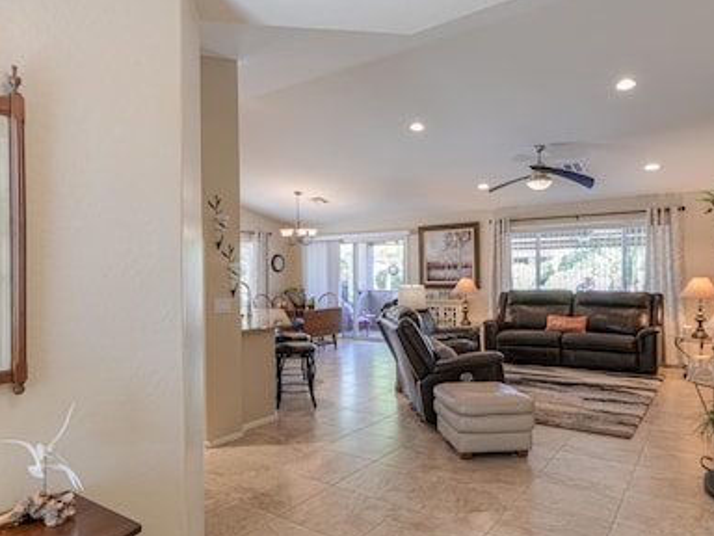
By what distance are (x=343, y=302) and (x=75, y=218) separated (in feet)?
30.2

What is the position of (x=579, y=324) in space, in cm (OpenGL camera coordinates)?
(317, -82, -709)

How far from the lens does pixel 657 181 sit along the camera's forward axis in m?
6.70

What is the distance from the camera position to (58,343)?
1394 mm

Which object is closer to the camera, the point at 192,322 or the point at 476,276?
the point at 192,322

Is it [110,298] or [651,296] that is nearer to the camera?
[110,298]

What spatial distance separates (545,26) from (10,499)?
14.1ft

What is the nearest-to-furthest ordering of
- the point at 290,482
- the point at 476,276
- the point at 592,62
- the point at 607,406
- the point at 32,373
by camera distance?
the point at 32,373
the point at 290,482
the point at 592,62
the point at 607,406
the point at 476,276

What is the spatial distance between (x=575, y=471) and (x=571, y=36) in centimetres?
329

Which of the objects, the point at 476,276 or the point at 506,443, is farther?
the point at 476,276

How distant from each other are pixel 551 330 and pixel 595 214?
193 cm

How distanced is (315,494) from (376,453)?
2.67 feet

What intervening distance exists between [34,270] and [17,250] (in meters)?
0.08

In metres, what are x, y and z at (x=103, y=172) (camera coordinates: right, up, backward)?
(-0.81, 0.30, -1.51)

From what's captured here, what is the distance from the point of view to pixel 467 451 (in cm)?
362

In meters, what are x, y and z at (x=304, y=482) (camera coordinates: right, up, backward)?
(-0.36, -1.45, -3.24)

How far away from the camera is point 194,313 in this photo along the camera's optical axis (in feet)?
6.70

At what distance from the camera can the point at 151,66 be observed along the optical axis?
1641 mm

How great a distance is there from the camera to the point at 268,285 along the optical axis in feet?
33.4

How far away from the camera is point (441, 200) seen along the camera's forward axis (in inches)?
327

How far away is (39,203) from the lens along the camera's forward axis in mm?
1360

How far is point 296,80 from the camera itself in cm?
455

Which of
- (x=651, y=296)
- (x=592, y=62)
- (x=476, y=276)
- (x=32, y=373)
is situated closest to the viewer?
(x=32, y=373)
